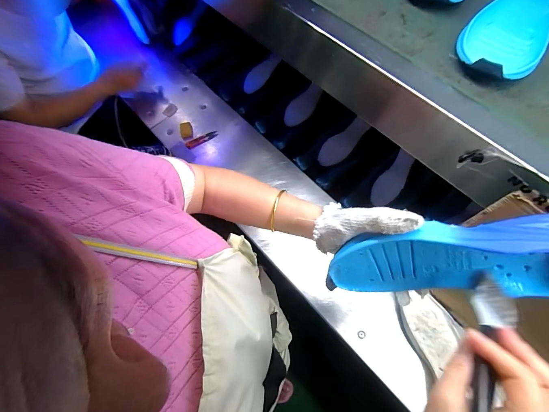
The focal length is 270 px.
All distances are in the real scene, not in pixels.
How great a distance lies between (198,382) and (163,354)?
42mm

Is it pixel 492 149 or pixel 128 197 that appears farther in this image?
pixel 492 149

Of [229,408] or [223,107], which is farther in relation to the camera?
[223,107]

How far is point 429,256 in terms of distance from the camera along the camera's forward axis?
28.8cm

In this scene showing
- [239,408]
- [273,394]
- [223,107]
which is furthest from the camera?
[223,107]

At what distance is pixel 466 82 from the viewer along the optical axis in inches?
13.79

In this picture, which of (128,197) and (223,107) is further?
(223,107)

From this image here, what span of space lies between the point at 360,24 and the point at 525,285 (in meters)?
0.384

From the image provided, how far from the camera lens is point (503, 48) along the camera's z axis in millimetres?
339

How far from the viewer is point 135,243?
0.769ft

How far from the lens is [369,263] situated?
0.322 meters

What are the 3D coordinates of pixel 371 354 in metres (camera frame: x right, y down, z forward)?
(0.292, 0.446, 0.829)

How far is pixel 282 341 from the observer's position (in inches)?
17.80

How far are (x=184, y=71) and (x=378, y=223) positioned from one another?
3.178 ft

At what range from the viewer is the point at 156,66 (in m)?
0.984

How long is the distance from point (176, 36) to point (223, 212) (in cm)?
103.1

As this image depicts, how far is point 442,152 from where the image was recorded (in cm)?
70.7

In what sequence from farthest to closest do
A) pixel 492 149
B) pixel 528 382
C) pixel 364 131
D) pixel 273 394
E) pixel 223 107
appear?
pixel 223 107, pixel 364 131, pixel 273 394, pixel 492 149, pixel 528 382

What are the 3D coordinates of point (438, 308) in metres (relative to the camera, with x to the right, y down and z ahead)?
(0.366, 0.228, 0.615)

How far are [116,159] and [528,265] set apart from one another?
398 mm

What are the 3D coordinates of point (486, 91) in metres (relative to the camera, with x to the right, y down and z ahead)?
(0.264, -0.142, 0.342)

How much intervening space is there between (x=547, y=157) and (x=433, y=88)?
0.144 metres

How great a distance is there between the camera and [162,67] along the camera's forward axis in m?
0.988
